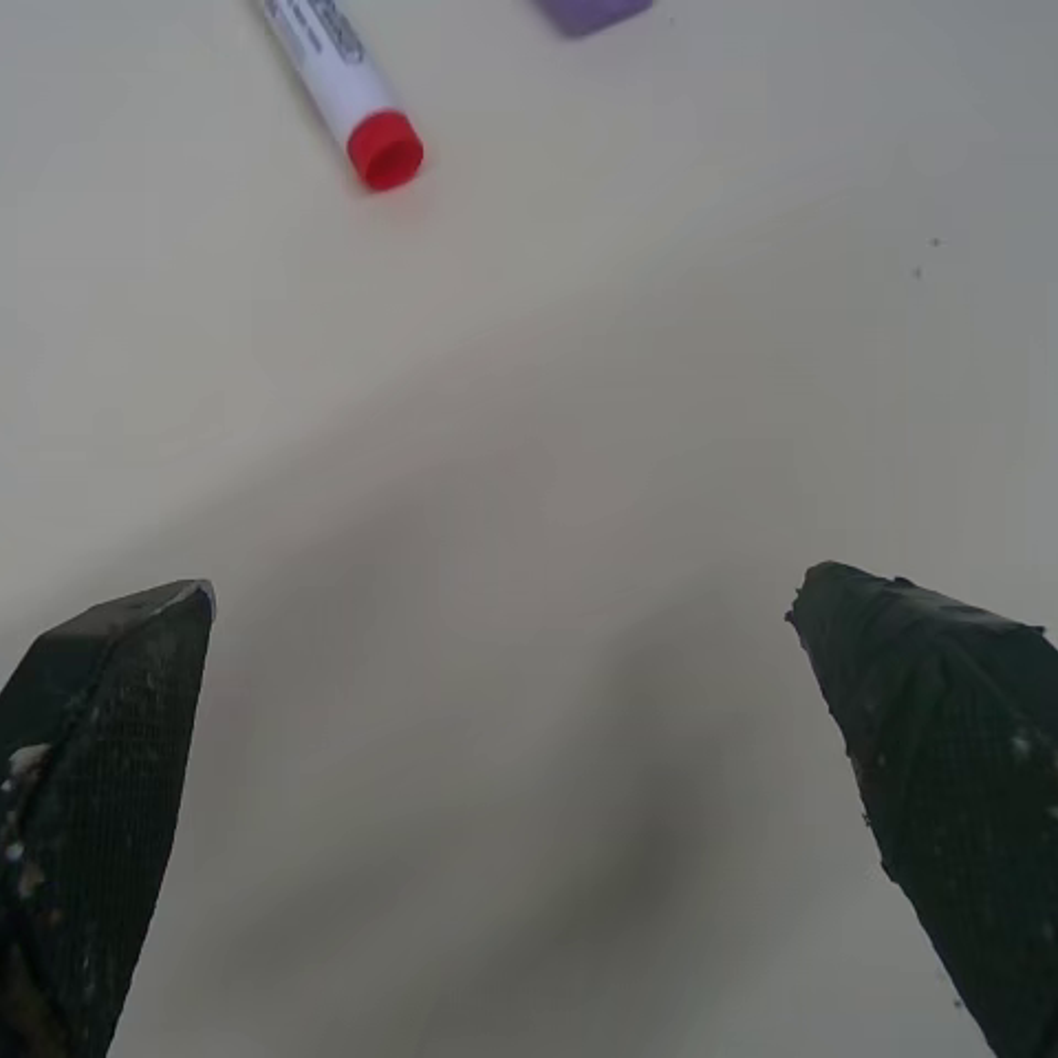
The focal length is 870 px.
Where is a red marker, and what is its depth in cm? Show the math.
Position in the image: (336, 73)
Edge pixels: (313, 103), (373, 66)
Size in pixels = sqrt((373 - 313)^2 + (103 - 66)^2) = 70 px
Actual size ≈ 1.4 cm
Depth = focal length * actual size / size in pixels = 870 * 1.4 / 70 = 17.4 cm
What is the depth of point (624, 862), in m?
0.12
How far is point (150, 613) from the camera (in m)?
0.08
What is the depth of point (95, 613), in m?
0.08
